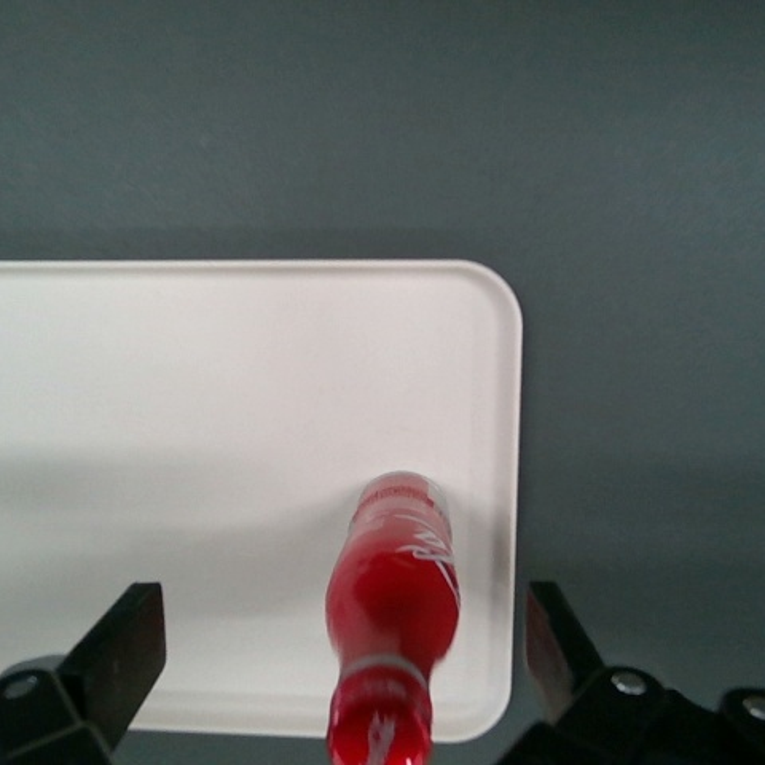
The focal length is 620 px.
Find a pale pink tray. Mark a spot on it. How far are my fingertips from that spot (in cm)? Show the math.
Where the fingertips would meet: at (338, 594), depth ≈ 15.5 cm
Pale pink tray: at (101, 415), depth ≈ 34.4 cm
Ahead = object depth − fingertip depth = 34.4 − 15.5 = 18.9 cm
Right of the fingertips ≈ -14.6 cm
Down from the fingertips ≈ -3.5 cm
Total distance = √(ahead² + right² + down²) = √(18.9² + (-14.6)² + (-3.5)²) = 24.1 cm
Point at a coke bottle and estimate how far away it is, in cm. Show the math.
Location: (396, 580)
Edges: (327, 618), (458, 618)
Span in the image = 458 − 327 = 131 px
Actual span ≈ 4.5 cm
Distance = focal length × actual span / span in the image = 620 × 4.5 / 131 = 21.3 cm
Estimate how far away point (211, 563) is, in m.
0.35
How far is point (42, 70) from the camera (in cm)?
32.9
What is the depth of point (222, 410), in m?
0.34
